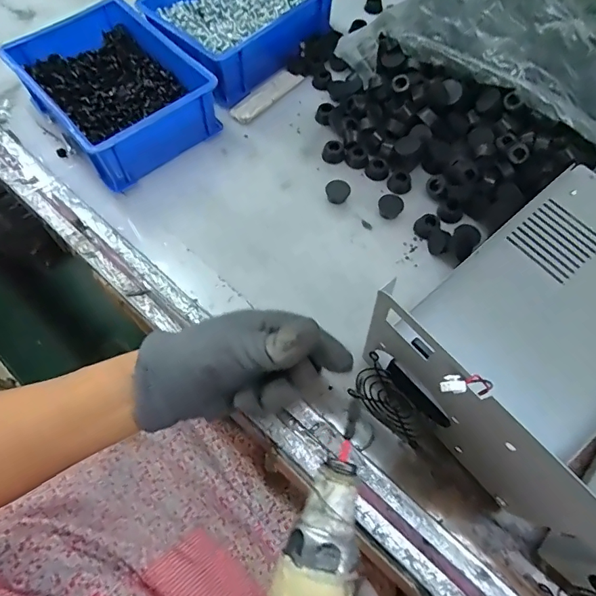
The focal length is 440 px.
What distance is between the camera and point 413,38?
455mm

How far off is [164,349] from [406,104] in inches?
14.03

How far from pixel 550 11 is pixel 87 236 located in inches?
20.33

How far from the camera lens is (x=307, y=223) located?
443mm

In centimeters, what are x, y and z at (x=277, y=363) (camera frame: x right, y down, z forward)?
(-1.3, 4.3, 28.7)

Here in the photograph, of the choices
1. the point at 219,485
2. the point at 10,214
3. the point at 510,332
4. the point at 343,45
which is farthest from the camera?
the point at 10,214

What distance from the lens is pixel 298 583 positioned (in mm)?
219

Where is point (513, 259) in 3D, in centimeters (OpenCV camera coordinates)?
(18.3, -3.3, 37.5)

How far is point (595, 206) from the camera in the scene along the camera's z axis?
38.7 cm

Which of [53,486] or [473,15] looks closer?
[53,486]

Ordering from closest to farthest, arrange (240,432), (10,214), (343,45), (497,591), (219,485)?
(497,591), (219,485), (240,432), (343,45), (10,214)

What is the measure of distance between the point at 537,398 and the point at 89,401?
0.325 m

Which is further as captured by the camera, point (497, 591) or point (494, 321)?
point (494, 321)

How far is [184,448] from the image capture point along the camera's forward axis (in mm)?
424

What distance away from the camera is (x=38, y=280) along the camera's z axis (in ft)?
4.316

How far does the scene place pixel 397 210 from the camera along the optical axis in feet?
1.428

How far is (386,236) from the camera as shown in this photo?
1.423ft

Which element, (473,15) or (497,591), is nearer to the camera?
(497,591)

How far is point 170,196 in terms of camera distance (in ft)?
1.502

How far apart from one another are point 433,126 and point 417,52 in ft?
0.282

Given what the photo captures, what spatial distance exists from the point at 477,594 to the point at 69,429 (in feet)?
0.976

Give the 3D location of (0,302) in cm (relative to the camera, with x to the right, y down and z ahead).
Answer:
(-89.5, 1.3, 132.6)

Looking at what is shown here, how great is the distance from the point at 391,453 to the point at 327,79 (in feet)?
1.360
